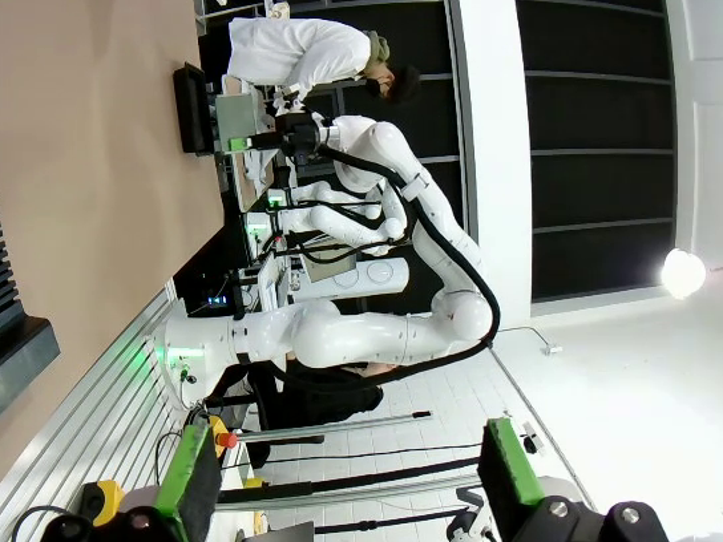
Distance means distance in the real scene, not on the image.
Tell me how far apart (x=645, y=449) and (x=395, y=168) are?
3367mm

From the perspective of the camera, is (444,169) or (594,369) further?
(444,169)

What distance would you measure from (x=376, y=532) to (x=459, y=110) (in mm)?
4003

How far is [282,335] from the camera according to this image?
3.328 feet

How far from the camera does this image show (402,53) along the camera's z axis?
15.186 feet

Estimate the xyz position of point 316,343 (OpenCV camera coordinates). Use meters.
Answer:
(-0.089, 0.144, 0.951)

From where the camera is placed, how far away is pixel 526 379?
426.8 centimetres

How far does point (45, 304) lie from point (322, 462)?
341.8cm

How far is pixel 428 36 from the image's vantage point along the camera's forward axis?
15.031 ft

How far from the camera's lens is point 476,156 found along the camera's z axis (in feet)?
15.29

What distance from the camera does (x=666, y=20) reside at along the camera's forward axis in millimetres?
4507

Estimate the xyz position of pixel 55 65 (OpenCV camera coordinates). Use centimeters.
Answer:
(-31.7, -22.0, 39.9)

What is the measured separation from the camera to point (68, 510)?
51.0 cm

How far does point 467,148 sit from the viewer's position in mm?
4790

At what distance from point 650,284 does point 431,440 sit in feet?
13.09

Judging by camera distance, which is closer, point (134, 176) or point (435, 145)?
point (134, 176)

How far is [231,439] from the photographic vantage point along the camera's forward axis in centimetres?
108.6

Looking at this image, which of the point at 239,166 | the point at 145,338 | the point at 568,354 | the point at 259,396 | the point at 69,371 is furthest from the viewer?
the point at 568,354

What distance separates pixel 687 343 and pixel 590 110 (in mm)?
2792

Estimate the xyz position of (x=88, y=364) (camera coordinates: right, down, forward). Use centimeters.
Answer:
(-27.8, 9.3, 42.9)

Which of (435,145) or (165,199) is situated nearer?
(165,199)

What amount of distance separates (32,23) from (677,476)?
396.3 cm

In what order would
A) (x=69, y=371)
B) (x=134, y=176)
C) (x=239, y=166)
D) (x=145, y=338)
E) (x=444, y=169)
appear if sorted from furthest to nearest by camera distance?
(x=444, y=169), (x=239, y=166), (x=145, y=338), (x=134, y=176), (x=69, y=371)
